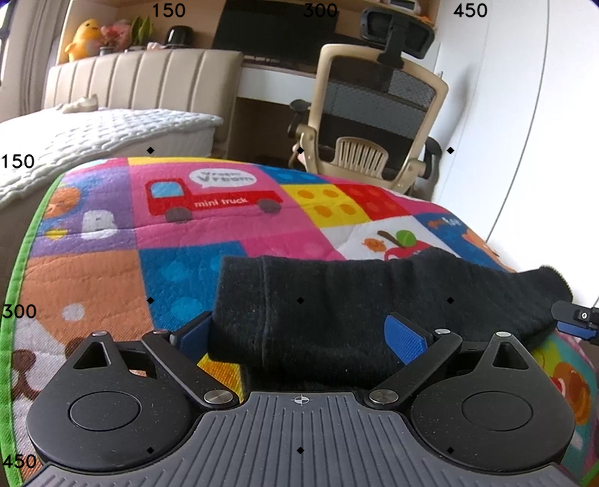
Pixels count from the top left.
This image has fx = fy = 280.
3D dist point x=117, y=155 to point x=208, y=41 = 1408 mm
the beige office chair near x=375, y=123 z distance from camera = 952 mm
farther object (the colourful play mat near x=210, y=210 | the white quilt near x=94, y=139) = The white quilt
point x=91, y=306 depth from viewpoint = 142 mm
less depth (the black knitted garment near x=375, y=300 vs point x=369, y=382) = Point x=369, y=382
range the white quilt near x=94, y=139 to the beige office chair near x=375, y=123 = 915 mm
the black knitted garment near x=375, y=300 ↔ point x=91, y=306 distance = 184 mm
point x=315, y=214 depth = 335 mm
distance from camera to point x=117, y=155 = 540 mm
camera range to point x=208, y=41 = 1398 mm
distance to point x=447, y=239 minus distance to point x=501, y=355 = 303 mm
